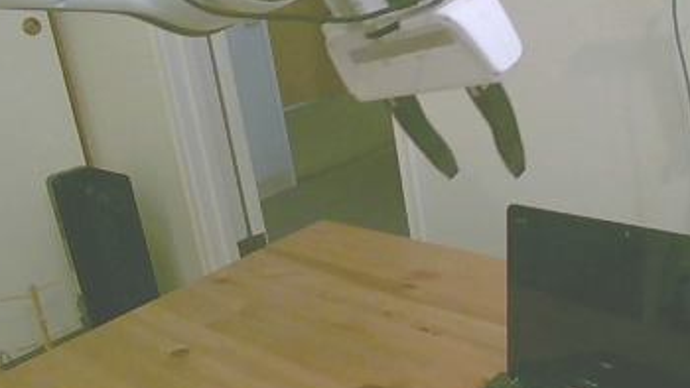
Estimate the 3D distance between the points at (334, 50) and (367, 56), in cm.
4.0
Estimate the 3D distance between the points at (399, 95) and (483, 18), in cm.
15.1
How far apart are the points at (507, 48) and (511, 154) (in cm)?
10.8
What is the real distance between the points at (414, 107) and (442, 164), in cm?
6.2
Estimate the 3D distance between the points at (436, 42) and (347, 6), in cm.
7.5
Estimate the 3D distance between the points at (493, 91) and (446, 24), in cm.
7.3
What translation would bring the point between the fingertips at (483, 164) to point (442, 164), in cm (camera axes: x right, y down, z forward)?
-3.8, 0.1, 2.2
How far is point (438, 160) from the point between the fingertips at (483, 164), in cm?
4.7
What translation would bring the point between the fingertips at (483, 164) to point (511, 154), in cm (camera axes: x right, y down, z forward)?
2.1, -1.0, -4.7
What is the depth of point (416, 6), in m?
0.596
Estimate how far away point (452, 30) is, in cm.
60.2
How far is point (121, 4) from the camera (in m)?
0.587
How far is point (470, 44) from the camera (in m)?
0.595
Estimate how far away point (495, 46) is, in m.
0.589
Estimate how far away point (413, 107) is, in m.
0.712
